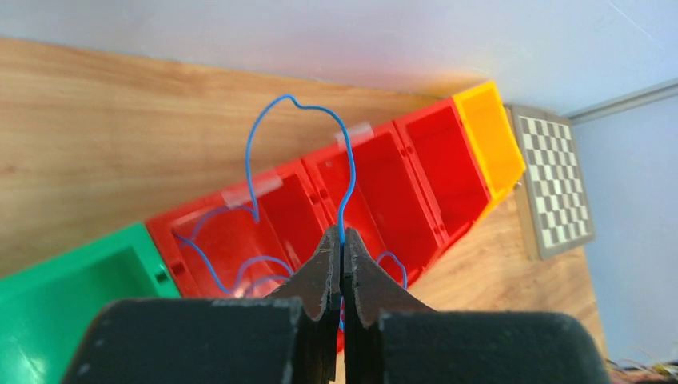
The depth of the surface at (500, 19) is 13.3 in.
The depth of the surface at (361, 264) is 4.0 in.
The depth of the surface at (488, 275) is 21.5 in.
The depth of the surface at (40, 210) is 9.2 in.
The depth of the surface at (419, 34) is 13.4 in.
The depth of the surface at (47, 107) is 9.7 in.
